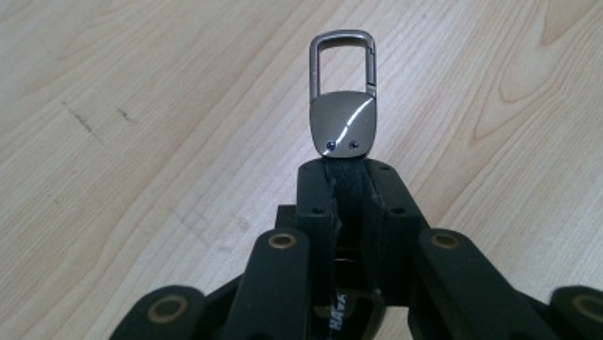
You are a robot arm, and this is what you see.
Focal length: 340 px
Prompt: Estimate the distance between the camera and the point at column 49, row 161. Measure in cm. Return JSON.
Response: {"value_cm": 20.6}

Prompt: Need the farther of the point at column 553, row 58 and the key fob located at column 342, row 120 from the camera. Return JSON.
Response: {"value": "point at column 553, row 58"}

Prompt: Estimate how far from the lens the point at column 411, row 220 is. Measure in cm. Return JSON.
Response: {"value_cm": 7.7}

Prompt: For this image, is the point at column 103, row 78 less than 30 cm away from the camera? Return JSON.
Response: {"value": true}

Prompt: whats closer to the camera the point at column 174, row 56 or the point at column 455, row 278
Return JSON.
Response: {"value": "point at column 455, row 278"}

